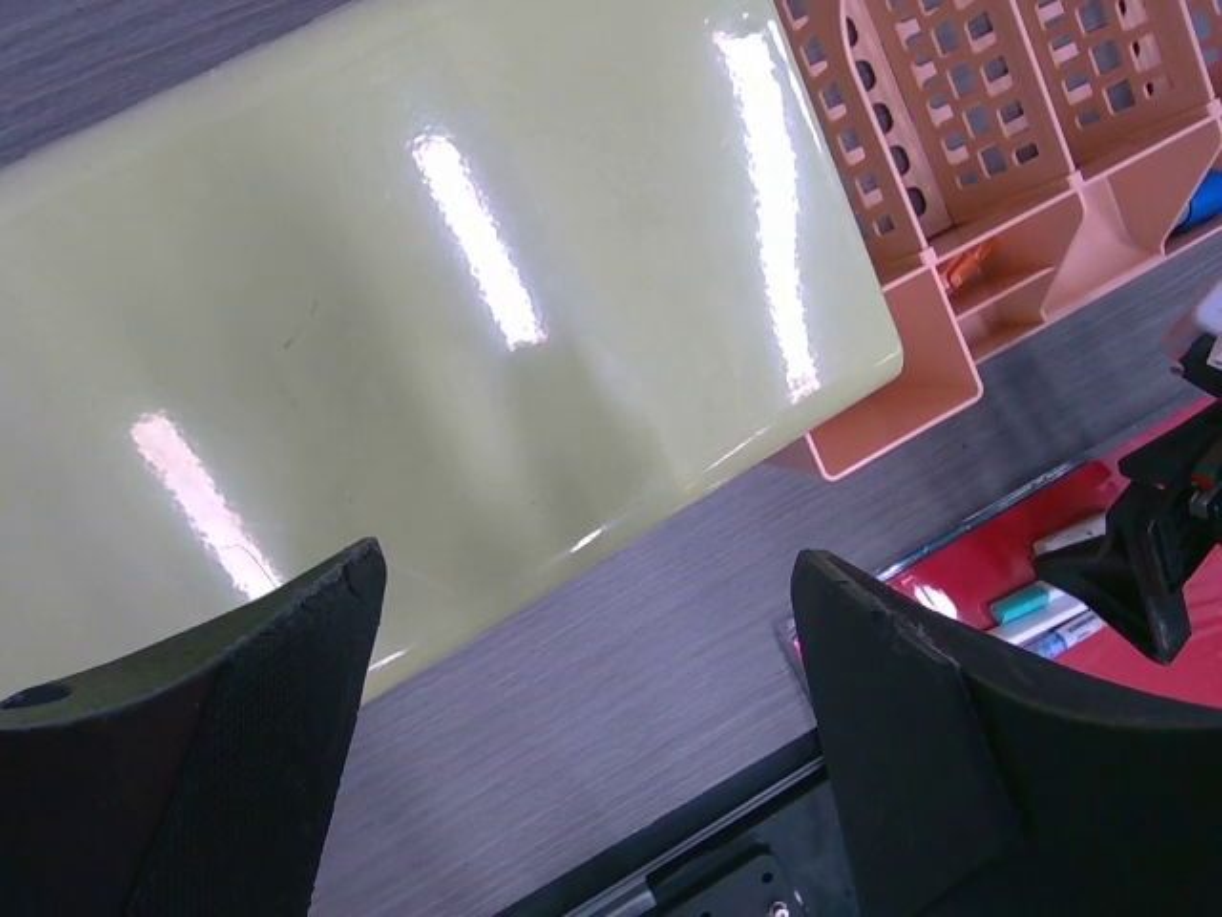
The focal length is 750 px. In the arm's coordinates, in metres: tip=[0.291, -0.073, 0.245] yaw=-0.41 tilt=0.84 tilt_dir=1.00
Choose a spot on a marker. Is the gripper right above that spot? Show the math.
Marker: pixel (1075, 631)
Going straight down, the gripper lands at: (566, 523)
Error right in the picture ~ 0.307 m
Error up in the picture ~ -0.089 m
Picture right, in the arm's axes = (cos(yaw), sin(yaw)) = (cos(-0.41), sin(-0.41)) = (0.917, -0.399)
Picture up, in the arm's axes = (-sin(yaw), cos(yaw)) = (0.399, 0.917)
Move = error right * picture right + error up * picture up = 0.307 * (0.917, -0.399) + (-0.089) * (0.399, 0.917) = (0.246, -0.204) m
Goal = tip + move = (0.291, -0.073) + (0.246, -0.204) = (0.537, -0.277) m
Length of the move = sqrt(0.246**2 + (-0.204)**2) = 0.320 m
Lined up (within 0.02 m)? 0.320 >= 0.02, so no
